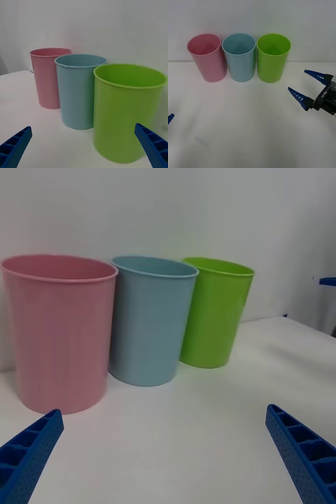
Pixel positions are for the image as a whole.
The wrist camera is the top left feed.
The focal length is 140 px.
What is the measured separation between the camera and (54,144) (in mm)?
401

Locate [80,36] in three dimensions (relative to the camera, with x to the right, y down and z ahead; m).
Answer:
(-0.014, -0.182, 0.542)

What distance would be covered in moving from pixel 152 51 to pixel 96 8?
231 mm

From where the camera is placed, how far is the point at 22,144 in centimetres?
11.6

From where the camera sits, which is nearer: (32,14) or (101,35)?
(101,35)

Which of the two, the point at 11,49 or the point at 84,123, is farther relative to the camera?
the point at 11,49

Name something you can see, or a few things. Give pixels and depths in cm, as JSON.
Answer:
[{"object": "green bin", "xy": [128, 113], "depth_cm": 28.3}]

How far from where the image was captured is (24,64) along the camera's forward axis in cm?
103.1

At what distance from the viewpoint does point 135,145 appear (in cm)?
32.3

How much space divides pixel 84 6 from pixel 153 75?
33.4 centimetres

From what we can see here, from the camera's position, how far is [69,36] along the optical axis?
58.7 centimetres

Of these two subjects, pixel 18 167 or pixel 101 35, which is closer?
pixel 18 167

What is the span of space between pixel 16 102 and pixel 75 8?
0.465 meters

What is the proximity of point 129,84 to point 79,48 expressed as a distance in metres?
0.268

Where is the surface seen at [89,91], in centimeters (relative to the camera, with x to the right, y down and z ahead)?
(1.6, 2.1, 40.1)

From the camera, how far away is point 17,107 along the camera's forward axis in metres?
0.577

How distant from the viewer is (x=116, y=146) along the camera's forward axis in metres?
0.329

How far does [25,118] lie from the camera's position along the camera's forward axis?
1.683ft
